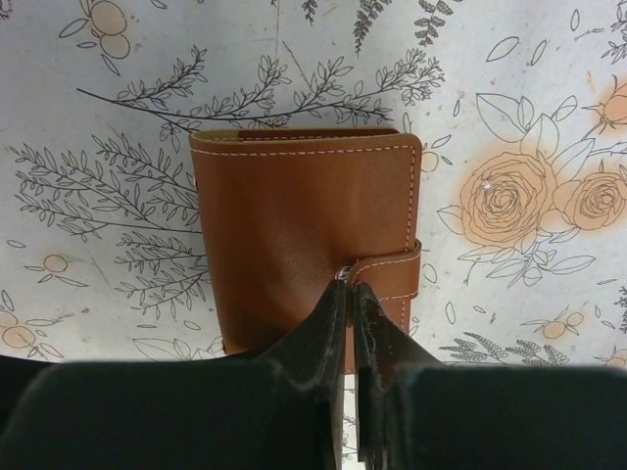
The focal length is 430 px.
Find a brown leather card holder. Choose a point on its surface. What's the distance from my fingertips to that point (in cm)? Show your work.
Where the fingertips would meet: at (350, 292), depth: about 14.9 cm
Brown leather card holder: at (310, 190), depth: about 13.8 cm
Forward = object depth - fingertip depth = 13.8 - 14.9 = -1.1 cm
Right of the fingertips: about -1.3 cm
Down from the fingertips: about -3.4 cm
Total distance = sqrt(forward^2 + right^2 + down^2) = sqrt((-1.1)^2 + (-1.3)^2 + (-3.4)^2) = 3.8 cm
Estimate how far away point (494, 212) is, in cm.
17.4
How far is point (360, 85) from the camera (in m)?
0.146
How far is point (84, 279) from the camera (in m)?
0.167
